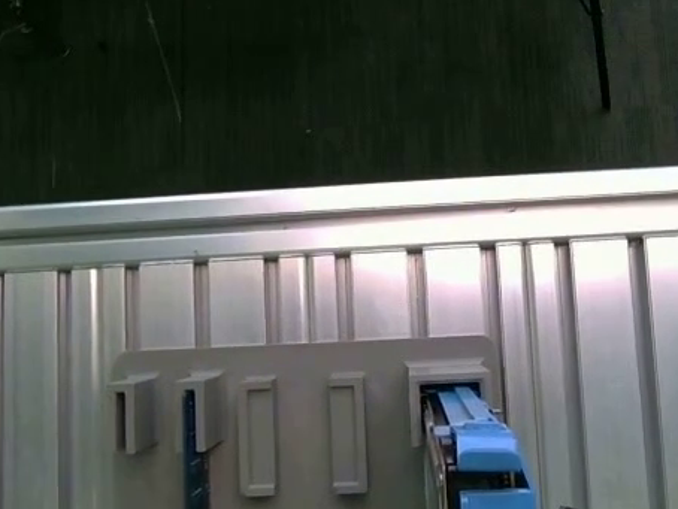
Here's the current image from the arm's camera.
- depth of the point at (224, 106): 110.7cm
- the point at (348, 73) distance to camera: 108.3cm
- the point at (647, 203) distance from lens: 30.5cm
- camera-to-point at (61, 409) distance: 32.6cm
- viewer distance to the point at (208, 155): 110.7cm
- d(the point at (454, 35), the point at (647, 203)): 84.9cm
